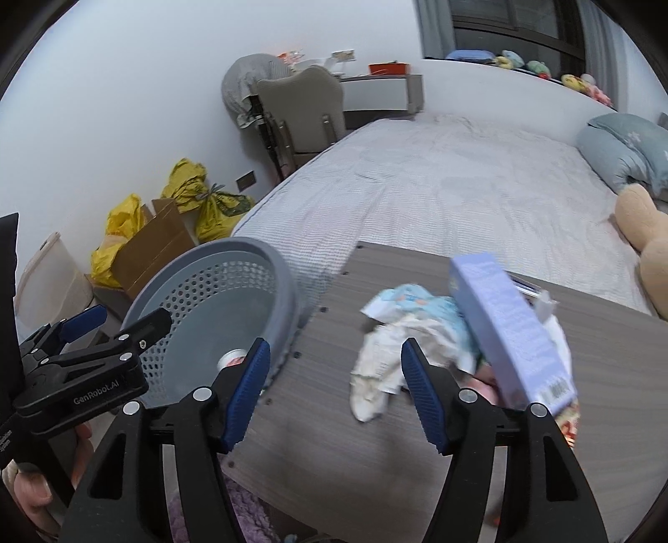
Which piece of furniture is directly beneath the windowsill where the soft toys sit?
the bed
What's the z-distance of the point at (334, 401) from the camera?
Around 20.1 centimeters.
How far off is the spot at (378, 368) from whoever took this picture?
Around 17.9 centimeters.
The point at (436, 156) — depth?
Around 74.2 centimeters.
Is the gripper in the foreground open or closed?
open
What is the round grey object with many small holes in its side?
a plastic basket
